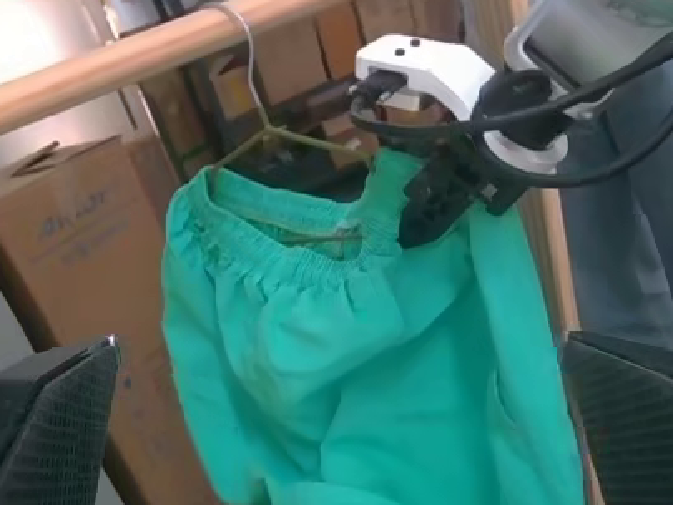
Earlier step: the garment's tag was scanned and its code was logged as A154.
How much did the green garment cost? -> The photo can't tell me what it cost.
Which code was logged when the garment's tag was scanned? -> The logged code was A154.
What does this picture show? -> A robot arm is gripping a green garment that hangs from a wooden rail on a hanger.
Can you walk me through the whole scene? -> A bright green garment with a gathered neckline hangs on a hanger from a wooden rail, and a white and black robot arm reaches in from the upper right to hold it. Cardboard boxes are stacked in the background, and dark ridged gripper fingers show at the left and right edges.
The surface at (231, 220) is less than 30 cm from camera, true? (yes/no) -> No
